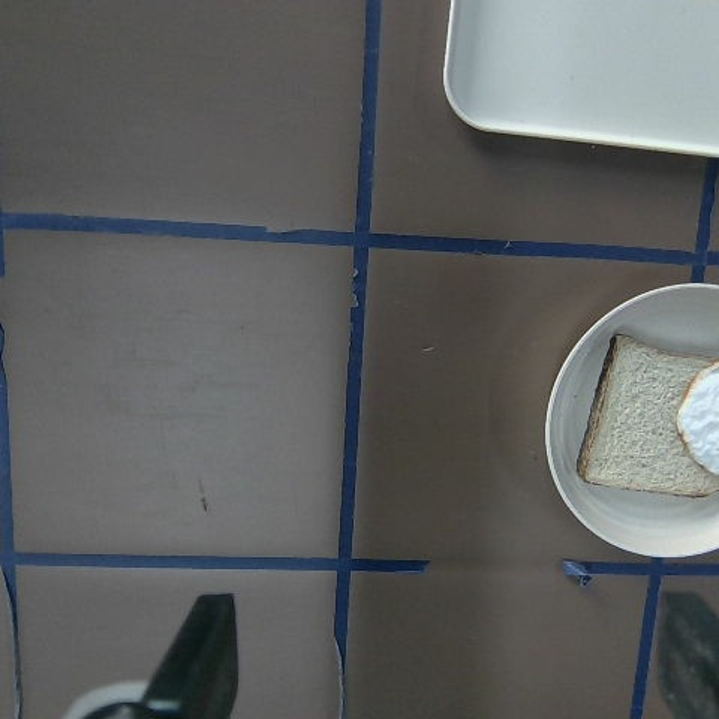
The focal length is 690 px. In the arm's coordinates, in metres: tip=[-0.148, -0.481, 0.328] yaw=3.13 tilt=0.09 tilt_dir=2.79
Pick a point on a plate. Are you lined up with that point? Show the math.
Plate: at (715, 321)
Where the gripper would land: (369, 377)
Error right in the picture ≈ 0.246 m
Error up in the picture ≈ 0.033 m
Picture right, in the arm's axes = (cos(yaw), sin(yaw)) = (cos(3.13), sin(3.13)) = (-1.000, 0.012)
Picture up, in the arm's axes = (-sin(yaw), cos(yaw)) = (-0.012, -1.000)
Move = error right × picture right + error up × picture up = 0.246 × (-1.000, 0.012) + 0.033 × (-0.012, -1.000) = (-0.246, -0.030) m
Target = tip + move = (-0.148, -0.481) + (-0.246, -0.030) = (-0.394, -0.511) m
Length of the move = √((-0.246)² + (-0.030)²) = 0.248 m
Lined up (within 0.02 m)? 0.248 ≥ 0.02, so no
